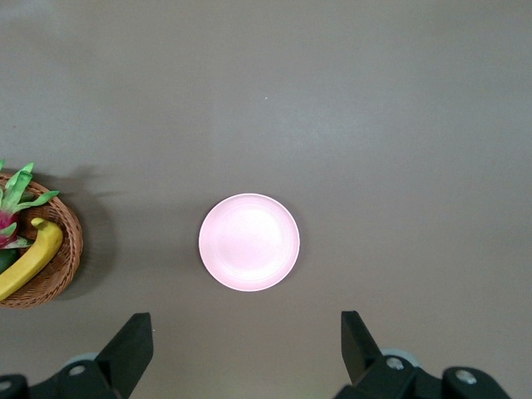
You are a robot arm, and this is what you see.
Q1. The pink plate at pixel (249, 242) width? Round it. Don't use digits.
A1. eight inches

Q2. Quick one: depth of the pink plate at pixel (249, 242)? Round it. Don't use digits.
A2. twenty-five inches

Q3. Give me the depth of the banana at pixel (29, 259). Round it. Don't use digits.
A3. twenty-three inches

